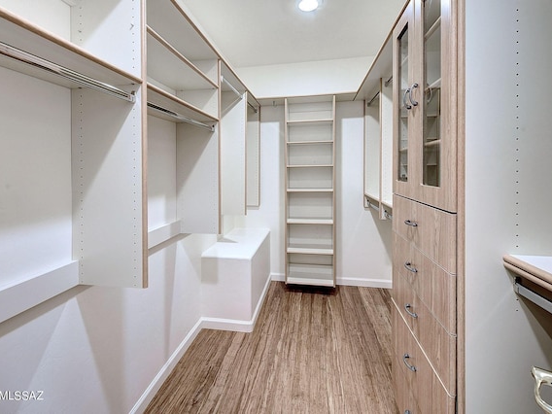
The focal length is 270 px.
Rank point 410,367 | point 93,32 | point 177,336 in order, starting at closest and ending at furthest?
point 93,32, point 410,367, point 177,336

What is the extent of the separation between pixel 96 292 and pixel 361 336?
203 centimetres

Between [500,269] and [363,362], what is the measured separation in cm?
143

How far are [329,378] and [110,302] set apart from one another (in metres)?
1.45

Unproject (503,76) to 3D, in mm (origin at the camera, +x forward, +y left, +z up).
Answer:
(899, -733, 421)

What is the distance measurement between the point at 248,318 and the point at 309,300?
0.87m

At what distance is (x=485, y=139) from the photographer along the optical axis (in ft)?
2.99

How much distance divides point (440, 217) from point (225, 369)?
67.5 inches

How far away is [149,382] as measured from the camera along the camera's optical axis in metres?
1.66

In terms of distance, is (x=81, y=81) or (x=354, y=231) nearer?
(x=81, y=81)

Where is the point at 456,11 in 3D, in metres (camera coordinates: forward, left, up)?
(0.92, -0.60, 0.65)

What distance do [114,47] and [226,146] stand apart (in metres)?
1.57

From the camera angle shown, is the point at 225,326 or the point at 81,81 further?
the point at 225,326

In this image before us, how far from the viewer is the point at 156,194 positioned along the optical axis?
1.80 m

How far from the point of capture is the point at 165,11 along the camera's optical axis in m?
1.36

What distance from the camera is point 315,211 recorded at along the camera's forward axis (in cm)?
341

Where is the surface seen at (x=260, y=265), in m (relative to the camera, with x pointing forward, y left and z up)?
(2.92, 0.16, -0.63)

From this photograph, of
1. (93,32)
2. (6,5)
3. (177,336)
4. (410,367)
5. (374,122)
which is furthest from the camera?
(374,122)

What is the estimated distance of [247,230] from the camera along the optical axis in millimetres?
3462

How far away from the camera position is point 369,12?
2330 millimetres

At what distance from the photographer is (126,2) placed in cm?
104

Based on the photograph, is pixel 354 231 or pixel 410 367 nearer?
pixel 410 367

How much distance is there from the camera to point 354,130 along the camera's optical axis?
132 inches
